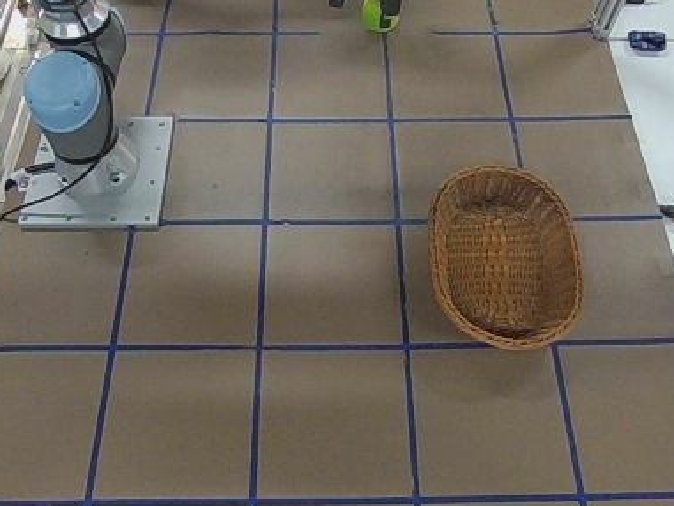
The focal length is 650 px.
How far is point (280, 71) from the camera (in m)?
1.366
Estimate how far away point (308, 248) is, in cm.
115.7
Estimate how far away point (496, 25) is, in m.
1.434
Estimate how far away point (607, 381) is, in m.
1.030
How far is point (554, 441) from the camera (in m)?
0.984
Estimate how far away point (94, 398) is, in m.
1.025
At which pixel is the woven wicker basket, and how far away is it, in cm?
(506, 252), 112.9 cm
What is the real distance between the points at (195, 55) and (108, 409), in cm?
76.5
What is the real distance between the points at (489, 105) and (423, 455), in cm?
71.3
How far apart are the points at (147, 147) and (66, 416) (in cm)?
51.7
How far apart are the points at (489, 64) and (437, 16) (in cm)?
17.6
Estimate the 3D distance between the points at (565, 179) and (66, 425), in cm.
96.5
